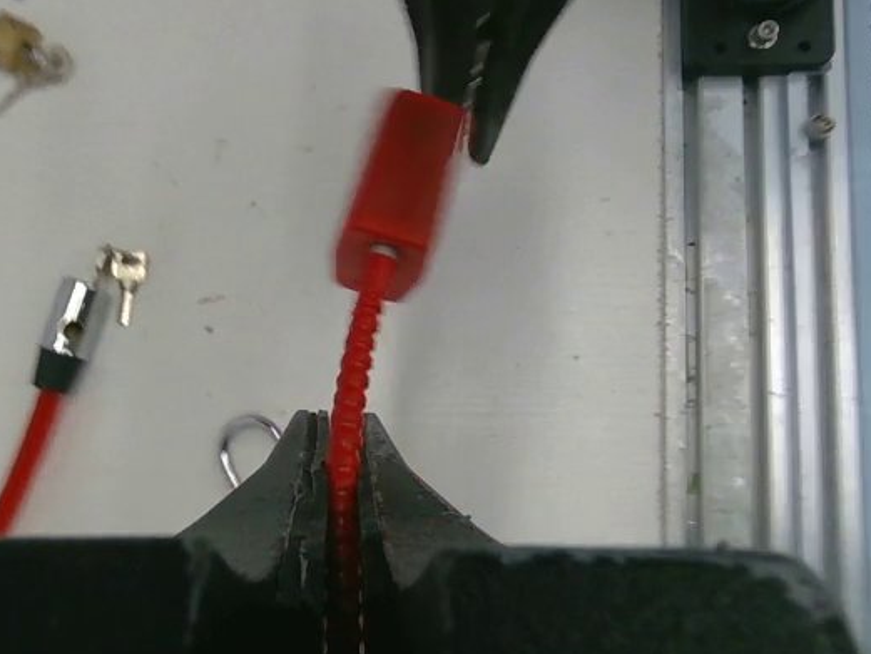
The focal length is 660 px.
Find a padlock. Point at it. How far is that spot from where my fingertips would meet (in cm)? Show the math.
Where the fingertips would meet: at (343, 429), depth ≈ 14.9 cm
Padlock: at (10, 40), depth ≈ 38.1 cm
Ahead = object depth - fingertip depth = 38.1 - 14.9 = 23.2 cm
Right of the fingertips ≈ -19.5 cm
Down from the fingertips ≈ -19.9 cm
Distance = √(ahead² + right² + down²) = √(23.2² + (-19.5)² + (-19.9)²) = 36.3 cm
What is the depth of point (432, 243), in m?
0.12
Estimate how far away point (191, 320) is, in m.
0.36
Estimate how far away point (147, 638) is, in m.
0.03
